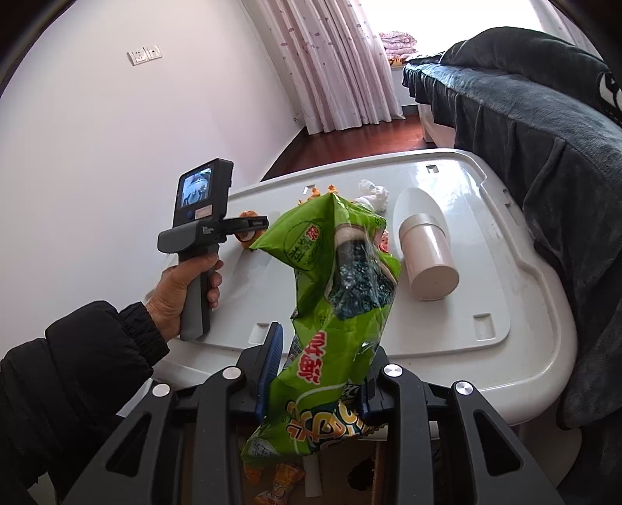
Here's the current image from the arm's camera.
the cardboard box near (342, 470) observed depth	35.6cm.
camera proximity the green snack bag near (338, 311) vs the point at (254, 327)	The green snack bag near (338, 311).
camera-to-beige cup near (430, 260) distance	18.2cm.
viewer distance to the point at (272, 315)	26.2cm.
the green snack bag near (338, 311) to the beige cup near (430, 260) straight line	14.1cm.
viewer distance to the point at (345, 419)	6.9cm.
